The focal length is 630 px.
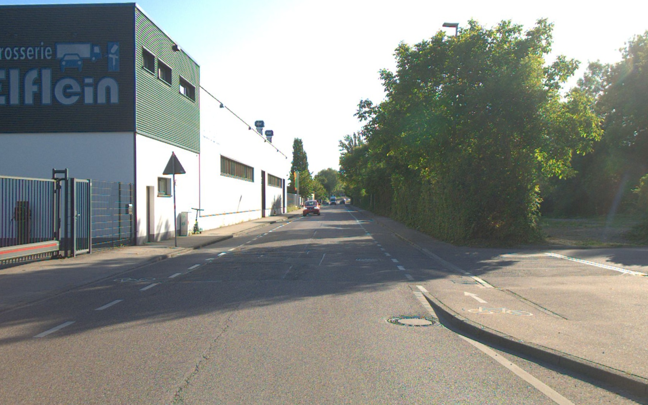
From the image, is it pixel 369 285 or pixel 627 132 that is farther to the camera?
pixel 627 132

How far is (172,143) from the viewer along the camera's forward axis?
87.6ft

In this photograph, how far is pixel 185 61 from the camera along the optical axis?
29011 millimetres

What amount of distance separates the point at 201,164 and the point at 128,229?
34.4ft

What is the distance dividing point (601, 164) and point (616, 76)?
9562mm

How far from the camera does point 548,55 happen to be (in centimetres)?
2570

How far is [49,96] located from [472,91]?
15027mm

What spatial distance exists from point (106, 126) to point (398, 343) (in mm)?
17856

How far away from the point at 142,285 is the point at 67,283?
1.63m

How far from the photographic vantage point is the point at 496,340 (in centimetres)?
724

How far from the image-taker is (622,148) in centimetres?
6176

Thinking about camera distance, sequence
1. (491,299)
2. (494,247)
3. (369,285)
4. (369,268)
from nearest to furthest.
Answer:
1. (491,299)
2. (369,285)
3. (369,268)
4. (494,247)

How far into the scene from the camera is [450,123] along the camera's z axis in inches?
943

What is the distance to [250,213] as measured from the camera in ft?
166

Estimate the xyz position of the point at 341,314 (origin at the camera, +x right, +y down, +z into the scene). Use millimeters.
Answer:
(252, 1519, 8972)

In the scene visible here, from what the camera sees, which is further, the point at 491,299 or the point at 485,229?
the point at 485,229

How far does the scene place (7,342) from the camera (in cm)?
736

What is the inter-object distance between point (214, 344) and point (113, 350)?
3.53ft

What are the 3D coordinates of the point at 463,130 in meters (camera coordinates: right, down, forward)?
(5.14, -2.54, 23.28)

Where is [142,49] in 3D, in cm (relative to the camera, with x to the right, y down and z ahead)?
(-666, -534, 2286)

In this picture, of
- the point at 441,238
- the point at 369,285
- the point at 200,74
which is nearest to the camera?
the point at 369,285

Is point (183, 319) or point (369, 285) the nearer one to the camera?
point (183, 319)

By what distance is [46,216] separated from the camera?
22324 mm
